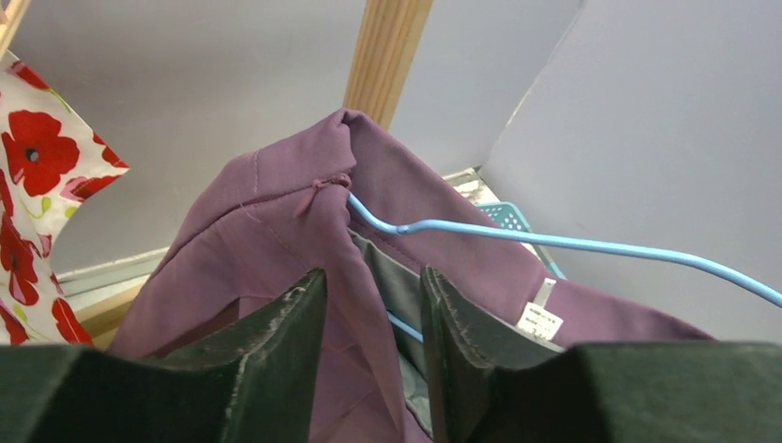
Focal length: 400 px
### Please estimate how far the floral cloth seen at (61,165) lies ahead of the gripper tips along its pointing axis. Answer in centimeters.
17.4

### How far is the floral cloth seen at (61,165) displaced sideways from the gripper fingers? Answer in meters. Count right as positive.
-0.273

